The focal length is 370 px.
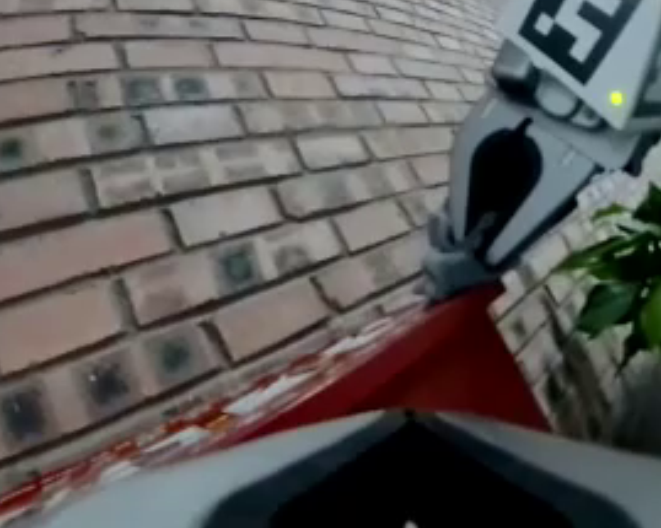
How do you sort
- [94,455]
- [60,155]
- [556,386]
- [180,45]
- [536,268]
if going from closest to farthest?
[94,455] < [60,155] < [180,45] < [556,386] < [536,268]

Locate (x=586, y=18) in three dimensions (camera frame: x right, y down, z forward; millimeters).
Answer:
(115, -113, 124)

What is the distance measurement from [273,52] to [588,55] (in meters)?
0.500

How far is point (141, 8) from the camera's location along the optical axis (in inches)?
17.16

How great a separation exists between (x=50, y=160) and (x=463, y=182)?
385 millimetres

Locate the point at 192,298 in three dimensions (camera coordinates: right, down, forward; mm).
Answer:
(-132, 34, 353)

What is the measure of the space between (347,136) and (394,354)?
1.375 feet

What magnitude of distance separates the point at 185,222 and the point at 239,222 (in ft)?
0.188

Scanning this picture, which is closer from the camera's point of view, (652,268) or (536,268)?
(652,268)

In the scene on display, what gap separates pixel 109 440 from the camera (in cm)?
27.9

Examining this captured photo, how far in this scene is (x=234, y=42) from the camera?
49.2 cm

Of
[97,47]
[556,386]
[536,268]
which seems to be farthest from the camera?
[536,268]

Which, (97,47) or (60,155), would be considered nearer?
(60,155)

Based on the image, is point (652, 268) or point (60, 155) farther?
point (652, 268)

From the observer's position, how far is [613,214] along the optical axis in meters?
0.476

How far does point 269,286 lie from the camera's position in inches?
15.54

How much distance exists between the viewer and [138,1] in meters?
0.438

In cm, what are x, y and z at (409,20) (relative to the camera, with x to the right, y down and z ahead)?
(17.8, -59.4, 77.8)

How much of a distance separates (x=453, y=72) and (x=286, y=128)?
53.4 cm

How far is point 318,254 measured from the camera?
43.5 centimetres

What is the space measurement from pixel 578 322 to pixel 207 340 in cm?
48.5

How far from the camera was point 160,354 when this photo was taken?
0.322m

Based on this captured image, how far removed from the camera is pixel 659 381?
0.729 metres
